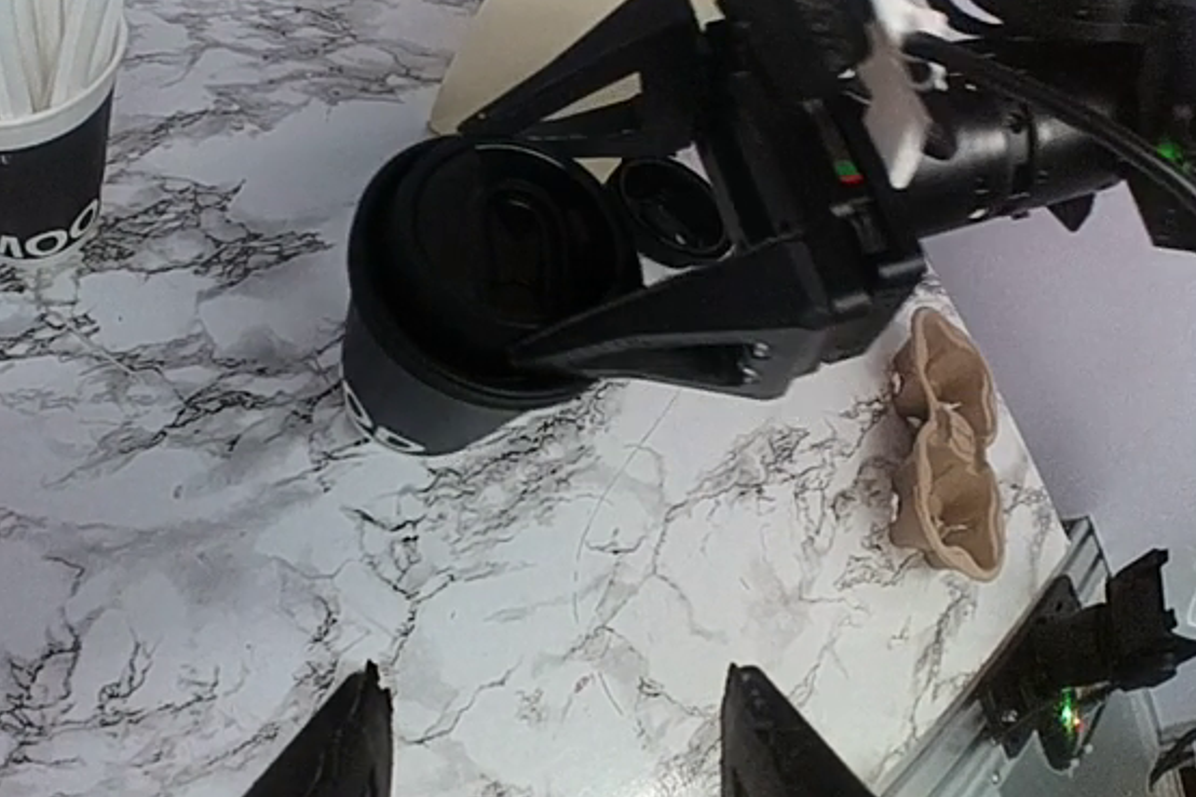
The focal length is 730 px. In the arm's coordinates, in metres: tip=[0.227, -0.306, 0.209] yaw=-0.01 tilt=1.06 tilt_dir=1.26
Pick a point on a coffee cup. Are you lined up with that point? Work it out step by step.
Coffee cup: at (469, 301)
Where the gripper would land if lowered vertically: (315, 714)
Error right in the image ≈ 0.002 m
Error up in the image ≈ 0.099 m
Image right, in the arm's axes = (cos(yaw), sin(yaw)) = (cos(-0.01), sin(-0.01)) = (1.000, -0.010)
Image up, in the arm's axes = (-sin(yaw), cos(yaw)) = (0.010, 1.000)
Move = error right × image right + error up × image up = 0.002 × (1.000, -0.010) + 0.099 × (0.010, 1.000) = (0.003, 0.099) m
Goal = tip + move = (0.227, -0.306) + (0.003, 0.099) = (0.230, -0.207) m
Distance to move = √(0.003² + 0.099²) = 0.099 m
Lined up (within 0.02 m)? 0.099 ≥ 0.02, so no
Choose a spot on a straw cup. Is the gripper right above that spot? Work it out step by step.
Straw cup: at (29, 193)
Where the gripper would land if lowered vertically: (315, 714)
Error right in the image ≈ -0.149 m
Error up in the image ≈ 0.159 m
Image right, in the arm's axes = (cos(yaw), sin(yaw)) = (cos(-0.01), sin(-0.01)) = (1.000, -0.010)
Image up, in the arm's axes = (-sin(yaw), cos(yaw)) = (0.010, 1.000)
Move = error right × image right + error up × image up = -0.149 × (1.000, -0.010) + 0.159 × (0.010, 1.000) = (-0.147, 0.160) m
Goal = tip + move = (0.227, -0.306) + (-0.147, 0.160) = (0.080, -0.146) m
Distance to move = √((-0.147)² + 0.160²) = 0.217 m
Lined up (within 0.02 m)? 0.217 ≥ 0.02, so no
